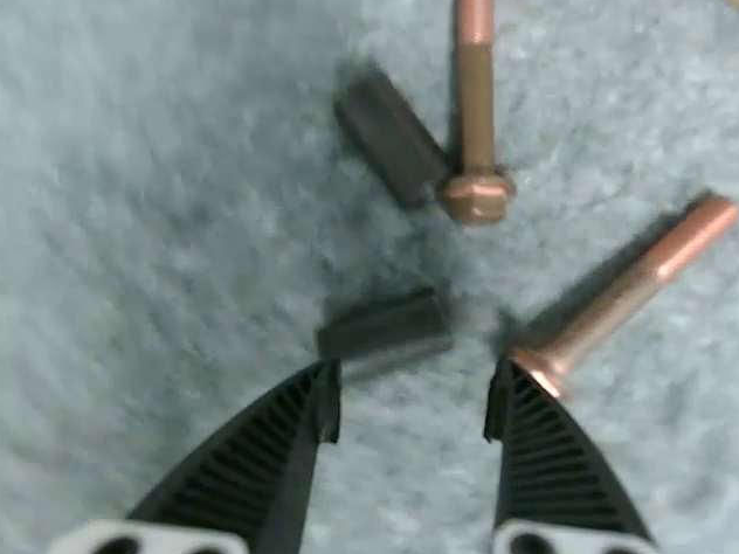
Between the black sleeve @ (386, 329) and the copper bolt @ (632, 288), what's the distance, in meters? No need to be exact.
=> ~0.06 m
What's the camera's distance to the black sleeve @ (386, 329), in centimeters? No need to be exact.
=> ~14 cm
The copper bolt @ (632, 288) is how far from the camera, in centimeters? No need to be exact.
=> ~13 cm
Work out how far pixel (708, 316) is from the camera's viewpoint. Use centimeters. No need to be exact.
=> ~14 cm
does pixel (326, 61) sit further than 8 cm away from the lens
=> Yes
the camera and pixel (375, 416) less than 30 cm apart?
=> Yes
